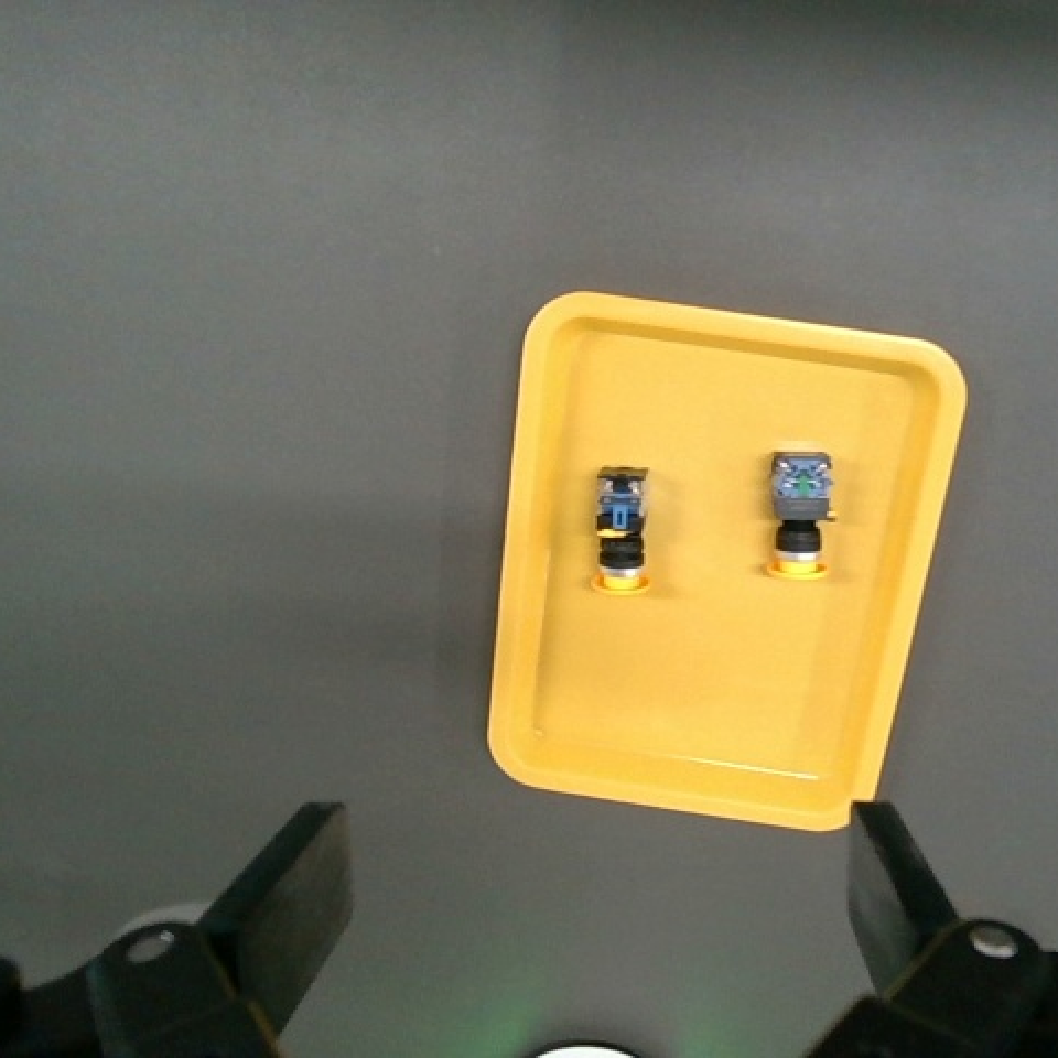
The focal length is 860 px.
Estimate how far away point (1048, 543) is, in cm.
54.7
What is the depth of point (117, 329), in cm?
55.9
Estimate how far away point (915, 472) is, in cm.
52.6
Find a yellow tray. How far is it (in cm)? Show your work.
Location: (724, 693)
Edge pixels: (680, 808), (753, 317)
Span in pixels = √((753 - 680)² + (808 - 317)²) = 496 px
True span ≈ 33.2 cm
Depth = focal length · true span / span in pixels = 860 · 33.2 / 496 = 57.6 cm
